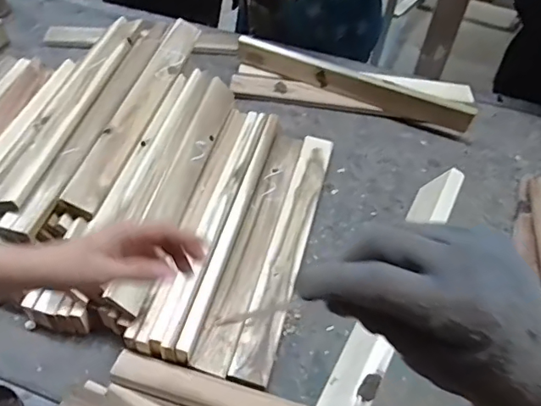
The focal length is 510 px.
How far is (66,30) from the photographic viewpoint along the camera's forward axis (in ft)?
3.483

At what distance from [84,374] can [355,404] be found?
39.5 centimetres

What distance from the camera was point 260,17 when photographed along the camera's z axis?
1202 millimetres

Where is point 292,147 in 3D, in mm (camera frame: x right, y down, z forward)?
(34, -94, 887)

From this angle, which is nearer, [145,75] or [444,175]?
[444,175]

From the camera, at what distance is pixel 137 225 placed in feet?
1.389

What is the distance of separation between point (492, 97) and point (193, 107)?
0.618 m

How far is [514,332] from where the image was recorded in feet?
0.729

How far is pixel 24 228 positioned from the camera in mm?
609

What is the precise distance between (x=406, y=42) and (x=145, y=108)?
79.59 inches

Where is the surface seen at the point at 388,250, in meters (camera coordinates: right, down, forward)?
(0.054, 0.023, 0.243)

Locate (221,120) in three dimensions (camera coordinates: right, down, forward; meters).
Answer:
(-0.084, -0.135, 0.849)

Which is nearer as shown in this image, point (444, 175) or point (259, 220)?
point (444, 175)

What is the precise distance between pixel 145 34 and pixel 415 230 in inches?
32.86

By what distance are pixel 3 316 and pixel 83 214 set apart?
18.2 cm

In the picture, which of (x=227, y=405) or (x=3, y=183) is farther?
(x=3, y=183)

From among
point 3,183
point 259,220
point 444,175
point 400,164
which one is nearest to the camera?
point 444,175

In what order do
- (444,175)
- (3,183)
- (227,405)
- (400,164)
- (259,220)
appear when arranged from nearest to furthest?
(444,175), (227,405), (3,183), (259,220), (400,164)

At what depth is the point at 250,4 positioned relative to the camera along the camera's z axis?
120.8cm

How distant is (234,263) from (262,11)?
0.708 metres

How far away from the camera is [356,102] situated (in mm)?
990

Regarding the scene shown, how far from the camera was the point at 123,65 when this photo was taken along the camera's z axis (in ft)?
2.763

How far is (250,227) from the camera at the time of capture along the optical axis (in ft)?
2.515
